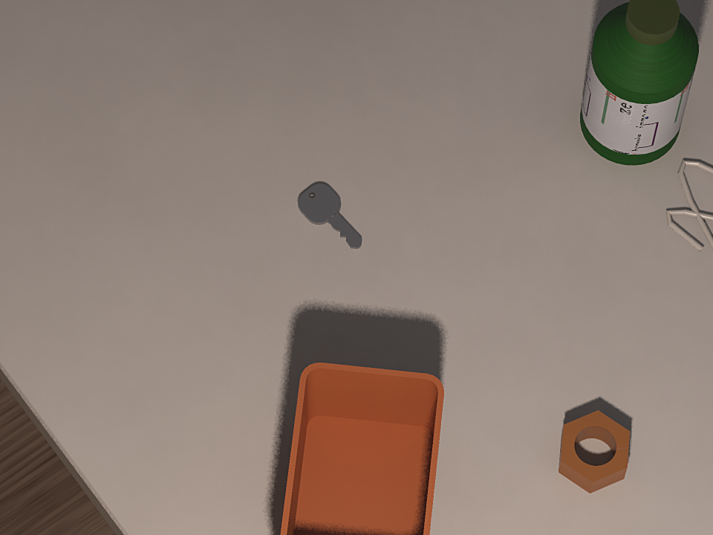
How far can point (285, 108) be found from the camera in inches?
68.45

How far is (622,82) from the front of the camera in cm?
163.8

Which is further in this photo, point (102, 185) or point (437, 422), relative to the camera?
point (102, 185)

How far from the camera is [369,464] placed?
1641mm

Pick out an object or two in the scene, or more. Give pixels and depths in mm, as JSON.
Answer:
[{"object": "nut", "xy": [601, 432], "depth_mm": 1640}, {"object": "key", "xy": [327, 212], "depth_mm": 1706}]

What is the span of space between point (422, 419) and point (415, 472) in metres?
0.03

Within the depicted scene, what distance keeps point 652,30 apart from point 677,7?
2.2cm

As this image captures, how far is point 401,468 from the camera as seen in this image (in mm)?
1640

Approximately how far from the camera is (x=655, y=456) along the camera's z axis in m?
1.65

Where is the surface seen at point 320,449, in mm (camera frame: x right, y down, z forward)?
(-21, 106, 1645)

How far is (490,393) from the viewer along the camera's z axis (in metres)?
1.66

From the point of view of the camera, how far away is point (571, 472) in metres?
1.63

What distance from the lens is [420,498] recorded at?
1.63 meters

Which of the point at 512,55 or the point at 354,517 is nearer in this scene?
the point at 354,517

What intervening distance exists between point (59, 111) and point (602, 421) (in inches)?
15.30

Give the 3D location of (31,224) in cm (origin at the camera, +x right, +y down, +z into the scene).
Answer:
(-19.7, -2.6, 170.5)

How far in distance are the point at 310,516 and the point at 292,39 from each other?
315 millimetres

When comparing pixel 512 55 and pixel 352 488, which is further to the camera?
pixel 512 55
